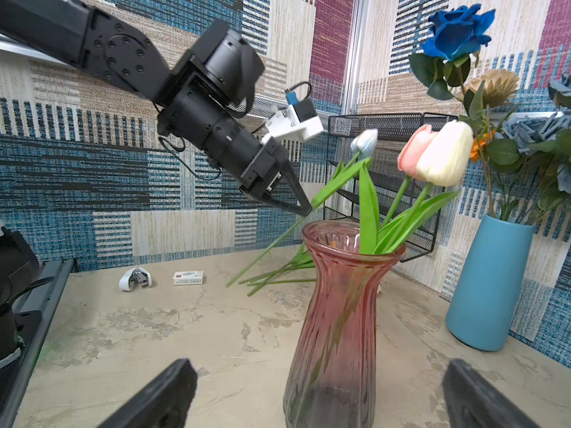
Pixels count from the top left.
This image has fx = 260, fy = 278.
With the camera turning leftward, would whatever is at the centre of the current view leave the shot earlier or later than the blue vase at (x=489, y=283)?
1: earlier
2: later
Answer: 2
Held up as a printed transparency and seen from its reverse side, which side of the blue vase at (x=489, y=283) would the pink vase at (x=329, y=389) be on, left or right?
1: right
2: left
Answer: 1
When a scanner sweeps this picture from top to bottom, does it reach the pink vase at (x=329, y=389) later than the blue vase at (x=489, y=283)?
1: yes
2: no
Answer: 1
